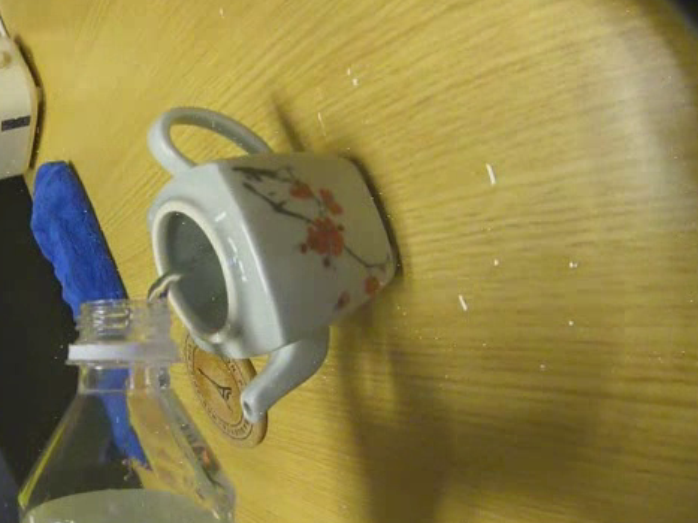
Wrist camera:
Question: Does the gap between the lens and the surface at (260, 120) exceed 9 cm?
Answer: yes

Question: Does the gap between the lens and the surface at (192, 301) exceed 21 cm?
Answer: no

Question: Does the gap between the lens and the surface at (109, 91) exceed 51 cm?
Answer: no

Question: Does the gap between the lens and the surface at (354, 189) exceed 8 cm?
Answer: yes

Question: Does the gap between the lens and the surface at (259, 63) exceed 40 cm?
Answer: no

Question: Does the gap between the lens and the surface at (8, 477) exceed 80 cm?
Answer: no

